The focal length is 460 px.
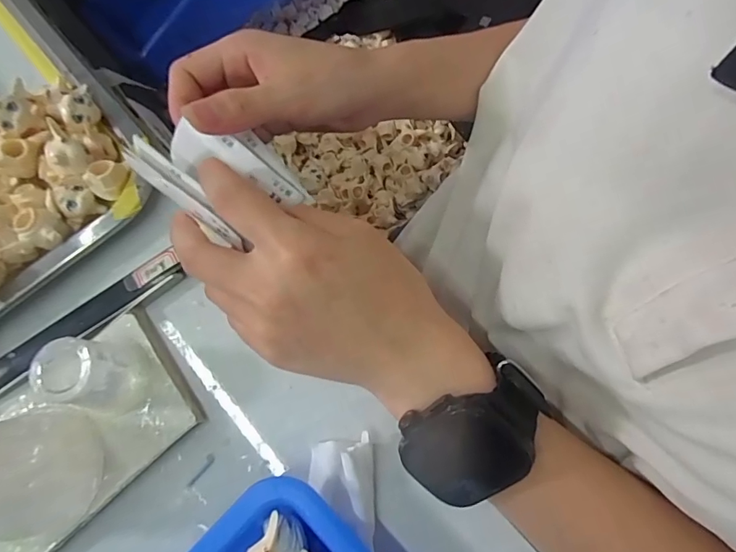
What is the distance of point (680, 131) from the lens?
0.14 metres

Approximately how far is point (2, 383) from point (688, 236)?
1.025 feet

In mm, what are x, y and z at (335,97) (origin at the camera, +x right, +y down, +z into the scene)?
(-17, -93, 241)

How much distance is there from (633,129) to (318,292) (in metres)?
0.13

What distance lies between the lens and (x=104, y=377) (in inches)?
8.23

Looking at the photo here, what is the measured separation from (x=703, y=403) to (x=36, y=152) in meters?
0.33

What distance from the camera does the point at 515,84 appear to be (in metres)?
0.28

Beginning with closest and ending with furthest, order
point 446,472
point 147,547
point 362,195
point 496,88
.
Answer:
point 446,472
point 147,547
point 496,88
point 362,195

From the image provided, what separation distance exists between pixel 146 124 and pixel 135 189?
5.9 cm

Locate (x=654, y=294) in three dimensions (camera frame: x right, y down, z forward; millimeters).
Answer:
(95, 6, 151)

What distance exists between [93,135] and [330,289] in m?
0.18

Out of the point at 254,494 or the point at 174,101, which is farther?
the point at 174,101

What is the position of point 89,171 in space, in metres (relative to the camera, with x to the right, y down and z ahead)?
(-0.149, -0.056, 0.253)

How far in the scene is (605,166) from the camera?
160mm

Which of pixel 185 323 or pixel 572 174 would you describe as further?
pixel 185 323

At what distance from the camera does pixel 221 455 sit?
0.23m

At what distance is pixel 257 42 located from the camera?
0.810ft

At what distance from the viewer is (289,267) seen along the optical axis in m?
0.18

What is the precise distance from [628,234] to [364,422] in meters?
0.14

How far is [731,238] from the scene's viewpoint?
0.13 meters

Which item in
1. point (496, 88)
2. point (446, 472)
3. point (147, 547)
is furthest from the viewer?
point (496, 88)

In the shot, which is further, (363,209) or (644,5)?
(363,209)

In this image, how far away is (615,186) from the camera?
0.516 ft
